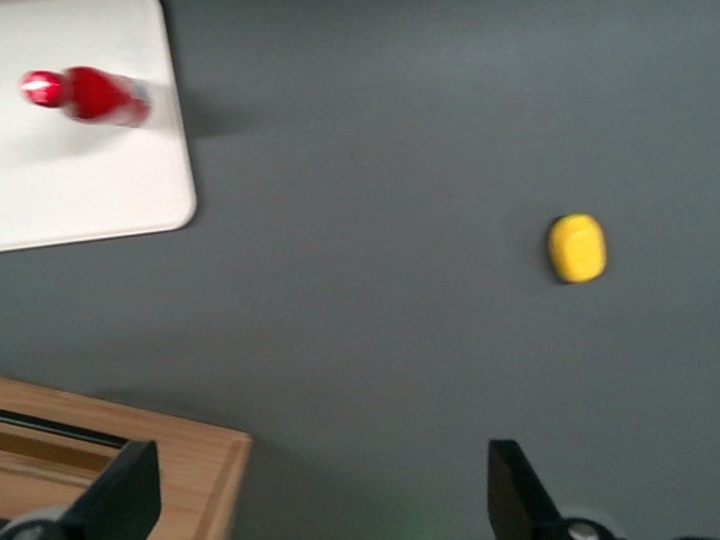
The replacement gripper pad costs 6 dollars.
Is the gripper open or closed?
Open

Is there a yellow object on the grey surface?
Yes

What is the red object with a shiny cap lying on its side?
A bottle

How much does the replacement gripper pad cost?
The replacement gripper pad costs 6 dollars.

What's the depth to the bottle near [90, 93]?
469 mm

What distance is pixel [549, 473] from the camera at?
737 mm

